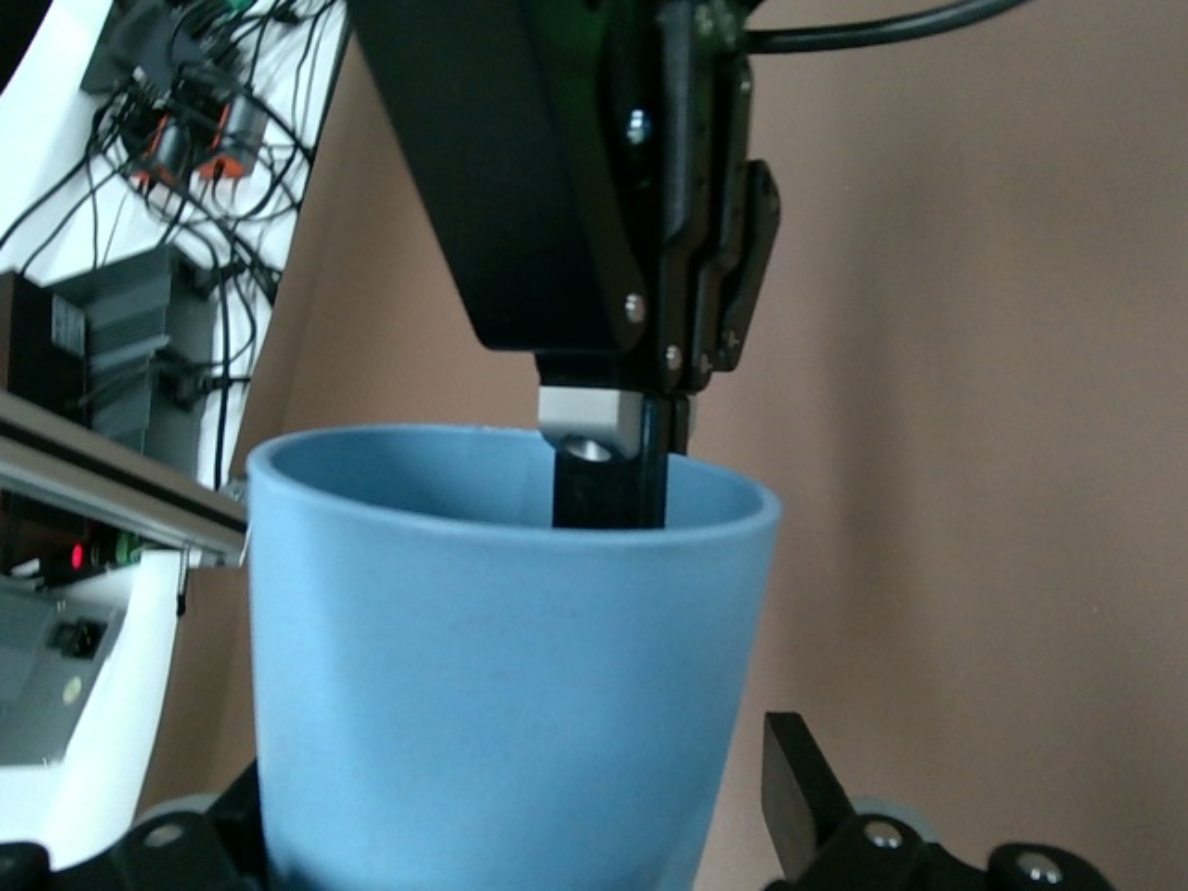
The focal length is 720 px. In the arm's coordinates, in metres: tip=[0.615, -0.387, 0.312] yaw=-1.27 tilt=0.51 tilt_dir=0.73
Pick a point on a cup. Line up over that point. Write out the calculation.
Cup: pixel (503, 671)
Spot straight below the gripper: (554, 725)
Gap right in the image ~ 0.016 m (measured parallel to the ground, though from here the point appears left of the landing spot)
Gap up in the image ~ 0.007 m
Image right, in the arm's axes = (cos(yaw), sin(yaw)) = (cos(-1.27), sin(-1.27)) = (0.296, -0.955)
Image up, in the arm's axes = (-sin(yaw), cos(yaw)) = (0.955, 0.296)
Move = gap right * image right + gap up * image up = 0.016 * (0.296, -0.955) + 0.007 * (0.955, 0.296) = (0.011, -0.013) m
New position = tip + move = (0.615, -0.387) + (0.011, -0.013) = (0.626, -0.400) m
Distance to move = sqrt(0.011**2 + (-0.013)**2) = 0.017 m
Lined up before the move (within 0.02 m)? 0.017 < 0.02, so yes
